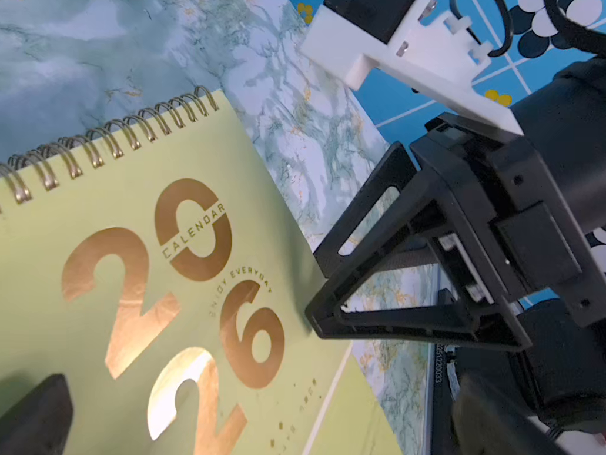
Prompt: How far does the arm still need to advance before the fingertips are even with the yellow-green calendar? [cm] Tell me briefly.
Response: Approx. 3.9 centimetres.

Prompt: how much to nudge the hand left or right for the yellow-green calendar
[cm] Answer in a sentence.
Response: My estimate is 4.3 centimetres to the left.

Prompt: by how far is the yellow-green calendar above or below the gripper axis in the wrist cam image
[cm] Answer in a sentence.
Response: You need 0.6 centimetres up.

